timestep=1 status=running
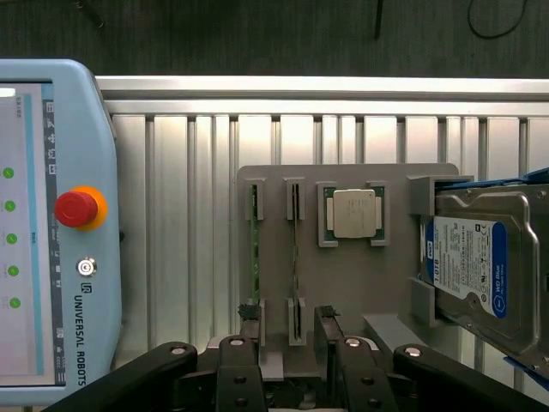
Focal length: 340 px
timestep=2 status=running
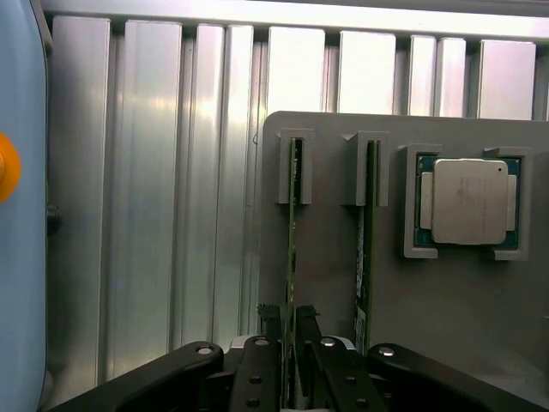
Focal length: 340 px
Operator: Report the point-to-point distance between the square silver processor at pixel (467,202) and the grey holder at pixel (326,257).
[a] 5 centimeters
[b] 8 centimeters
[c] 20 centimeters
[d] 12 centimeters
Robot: b
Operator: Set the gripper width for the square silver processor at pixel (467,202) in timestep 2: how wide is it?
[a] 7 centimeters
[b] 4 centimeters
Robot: b
